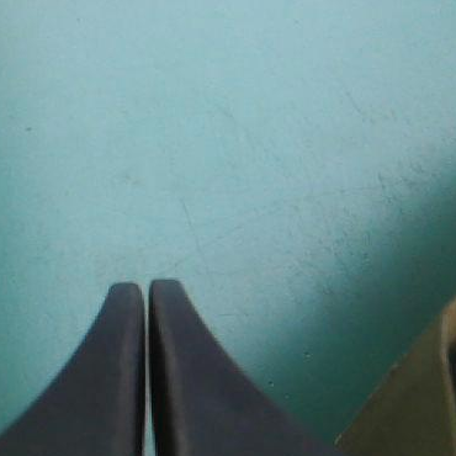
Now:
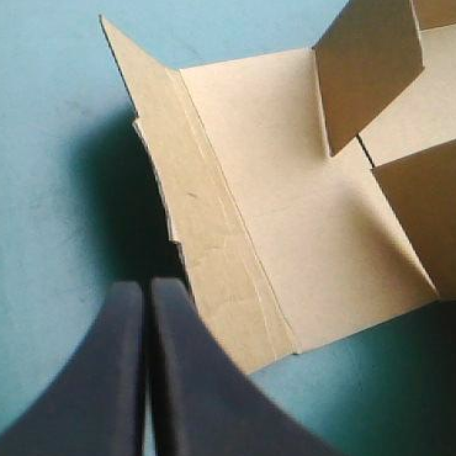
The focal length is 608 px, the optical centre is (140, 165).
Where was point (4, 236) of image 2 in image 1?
[75, 301]
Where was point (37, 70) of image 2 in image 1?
[90, 147]
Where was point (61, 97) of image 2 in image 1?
[112, 170]
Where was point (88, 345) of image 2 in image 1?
on the gripper
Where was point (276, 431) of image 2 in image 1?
on the gripper
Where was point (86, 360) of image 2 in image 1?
on the gripper
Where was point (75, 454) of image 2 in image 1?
on the gripper
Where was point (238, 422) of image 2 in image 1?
on the gripper
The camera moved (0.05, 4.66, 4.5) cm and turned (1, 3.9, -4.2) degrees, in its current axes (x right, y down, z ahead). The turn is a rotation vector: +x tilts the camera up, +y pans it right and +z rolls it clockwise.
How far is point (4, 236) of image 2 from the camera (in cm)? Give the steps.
In image 1: (75, 301)
Lens distortion: small
Corrected for the turn = (75, 301) rotated by (-1, -3.9, 4.2) degrees = (22, 307)
Parallax in y = 307 - 236 = 71 px
Pixels from centre = 307 - 165 = 142 px
Depth = (focal length × move down - pixels from centre × move ahead) / parallax = (608 × 4.66 - 142 × 4.5) / 71 = (2833.28 - 639) / 71 = 2194.28 / 71 = 30.9 cm
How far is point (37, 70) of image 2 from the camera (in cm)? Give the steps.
In image 1: (90, 147)
Lens distortion: small
Corrected for the turn = (90, 147) rotated by (-1, -3.9, 4.2) degrees = (49, 152)
Parallax in y = 152 - 70 = 82 px
Pixels from centre = 152 - 165 = -13 px
Depth = (focal length × move down - pixels from centre × move ahead) / parallax = (608 × 4.66 - (-13) × 4.5) / 82 = (2833.28 - (-58.5)) / 82 = 2891.78 / 82 = 35.3 cm
